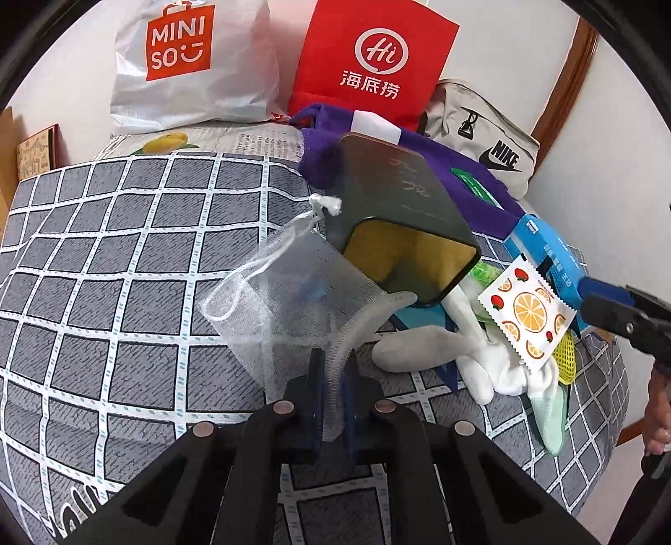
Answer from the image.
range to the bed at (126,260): 12.5 cm
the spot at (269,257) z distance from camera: 14.2 cm
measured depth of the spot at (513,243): 26.3 cm
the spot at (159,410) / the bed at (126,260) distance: 9.8 cm
